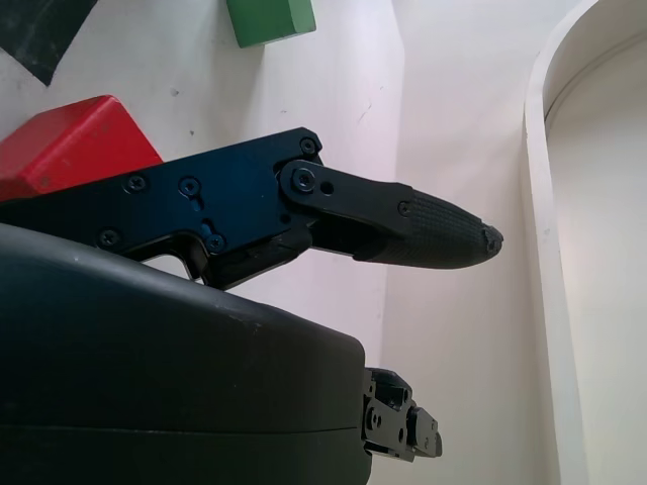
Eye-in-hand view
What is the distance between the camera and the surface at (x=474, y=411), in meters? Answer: 0.56 meters
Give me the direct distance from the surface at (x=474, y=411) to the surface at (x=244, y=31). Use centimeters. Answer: 55 centimeters
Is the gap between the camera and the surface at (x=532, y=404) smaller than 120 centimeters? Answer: yes
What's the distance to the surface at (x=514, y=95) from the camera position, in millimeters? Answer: 774 millimeters
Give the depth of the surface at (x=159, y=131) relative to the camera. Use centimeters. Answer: 22 centimeters
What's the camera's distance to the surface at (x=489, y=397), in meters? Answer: 0.56 meters
